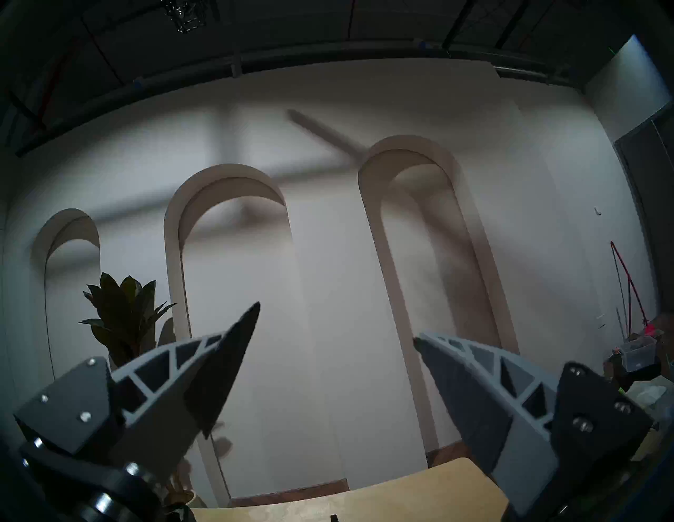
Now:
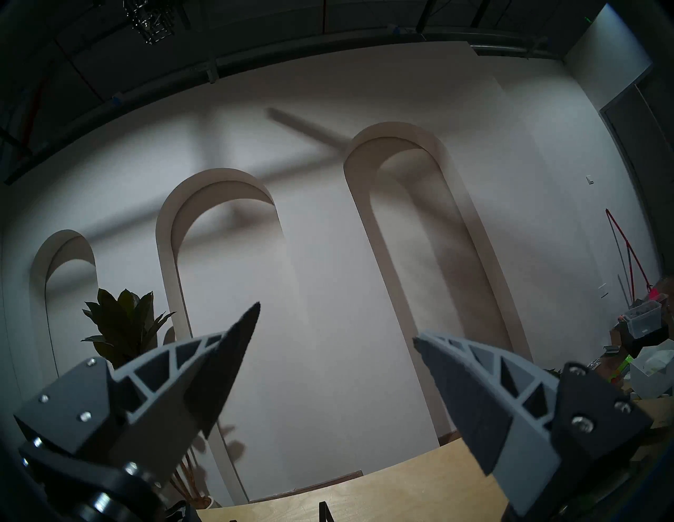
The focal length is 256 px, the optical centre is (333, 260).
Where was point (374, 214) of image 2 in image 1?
[383, 225]
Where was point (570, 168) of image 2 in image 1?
[580, 197]
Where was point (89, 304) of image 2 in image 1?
[90, 287]
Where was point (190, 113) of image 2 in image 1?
[210, 106]
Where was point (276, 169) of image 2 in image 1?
[290, 170]
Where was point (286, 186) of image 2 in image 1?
[299, 189]
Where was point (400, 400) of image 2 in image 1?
[392, 412]
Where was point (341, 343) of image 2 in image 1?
[339, 351]
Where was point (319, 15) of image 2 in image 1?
[345, 20]
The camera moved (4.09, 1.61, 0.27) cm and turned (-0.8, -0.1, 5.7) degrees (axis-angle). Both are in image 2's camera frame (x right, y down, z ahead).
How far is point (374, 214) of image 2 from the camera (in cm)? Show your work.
Match in image 1: (383, 225)
Lens distortion: small
With the camera's turn undone = (383, 225) rotated by (0.8, 0.1, -5.7) degrees = (380, 217)
Disparity in x = 380 − 374 = 6 px, too small to triangulate
Estimated depth ≈ 184.0 cm
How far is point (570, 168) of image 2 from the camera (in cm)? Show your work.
Match in image 1: (580, 197)
Lens distortion: too large to triangulate
Estimated depth ≈ 204.3 cm
